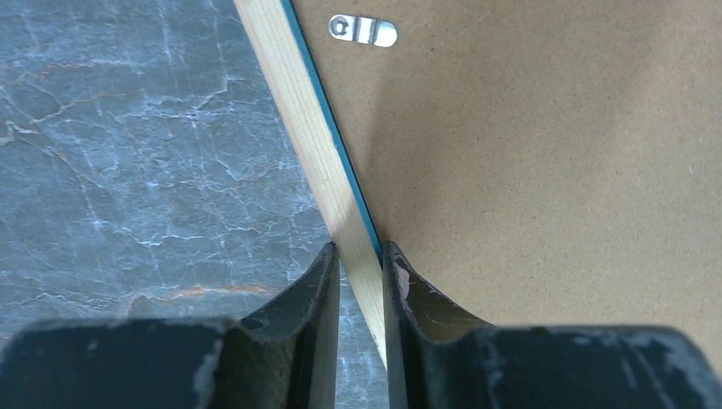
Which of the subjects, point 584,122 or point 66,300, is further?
point 66,300

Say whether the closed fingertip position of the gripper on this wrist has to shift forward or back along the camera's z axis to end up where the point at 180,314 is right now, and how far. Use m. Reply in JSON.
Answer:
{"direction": "forward", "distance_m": 0.042}

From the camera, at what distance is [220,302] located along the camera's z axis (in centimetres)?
18.4

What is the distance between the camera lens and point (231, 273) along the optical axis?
0.582 feet

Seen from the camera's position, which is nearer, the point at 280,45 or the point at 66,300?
the point at 280,45

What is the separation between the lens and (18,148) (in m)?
0.167

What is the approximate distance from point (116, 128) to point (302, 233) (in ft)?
0.302

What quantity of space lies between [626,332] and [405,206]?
12.0 cm

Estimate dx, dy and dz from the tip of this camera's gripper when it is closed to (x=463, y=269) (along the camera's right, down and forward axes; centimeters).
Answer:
(4.4, 0.9, 1.0)

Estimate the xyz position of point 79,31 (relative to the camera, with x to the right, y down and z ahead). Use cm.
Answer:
(-11.4, -6.9, 14.5)

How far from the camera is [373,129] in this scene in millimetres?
144

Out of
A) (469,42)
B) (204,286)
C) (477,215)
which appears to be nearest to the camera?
(469,42)

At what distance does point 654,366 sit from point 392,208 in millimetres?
124

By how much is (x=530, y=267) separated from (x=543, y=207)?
27 millimetres

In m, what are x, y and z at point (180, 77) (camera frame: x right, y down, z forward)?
(-0.075, -0.051, 0.146)

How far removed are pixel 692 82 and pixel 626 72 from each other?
0.88 inches

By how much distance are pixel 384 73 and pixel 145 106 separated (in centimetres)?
10.1

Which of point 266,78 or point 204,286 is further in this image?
point 204,286

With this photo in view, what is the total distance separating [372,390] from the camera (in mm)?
190

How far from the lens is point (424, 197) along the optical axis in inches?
5.93

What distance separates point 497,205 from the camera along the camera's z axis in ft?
0.484

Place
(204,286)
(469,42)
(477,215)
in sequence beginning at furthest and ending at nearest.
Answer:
(204,286) → (477,215) → (469,42)

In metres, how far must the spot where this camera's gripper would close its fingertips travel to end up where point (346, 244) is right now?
0.012

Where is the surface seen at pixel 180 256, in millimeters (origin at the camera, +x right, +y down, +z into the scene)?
(-91, 25, 177)

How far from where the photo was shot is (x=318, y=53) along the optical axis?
0.449 ft

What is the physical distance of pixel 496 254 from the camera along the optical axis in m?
0.155

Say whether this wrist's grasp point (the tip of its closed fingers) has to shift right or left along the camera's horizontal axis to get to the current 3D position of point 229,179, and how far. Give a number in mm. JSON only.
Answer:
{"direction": "left", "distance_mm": 58}
